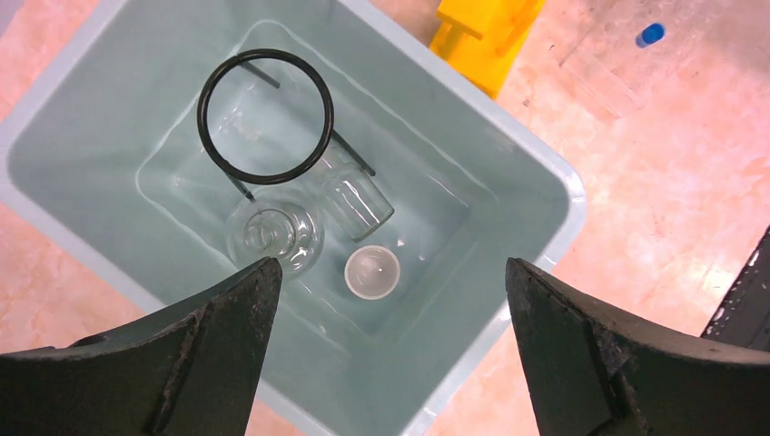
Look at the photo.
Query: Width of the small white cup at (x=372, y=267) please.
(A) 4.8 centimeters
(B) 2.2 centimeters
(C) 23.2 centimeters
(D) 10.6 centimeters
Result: (A)
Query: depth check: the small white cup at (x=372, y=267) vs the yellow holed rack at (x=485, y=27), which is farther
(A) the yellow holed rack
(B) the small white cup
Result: (B)
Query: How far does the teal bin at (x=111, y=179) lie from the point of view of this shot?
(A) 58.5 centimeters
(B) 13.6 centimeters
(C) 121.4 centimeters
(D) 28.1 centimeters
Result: (D)
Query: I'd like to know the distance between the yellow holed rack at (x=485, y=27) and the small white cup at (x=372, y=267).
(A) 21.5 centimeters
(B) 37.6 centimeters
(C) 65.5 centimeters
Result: (A)
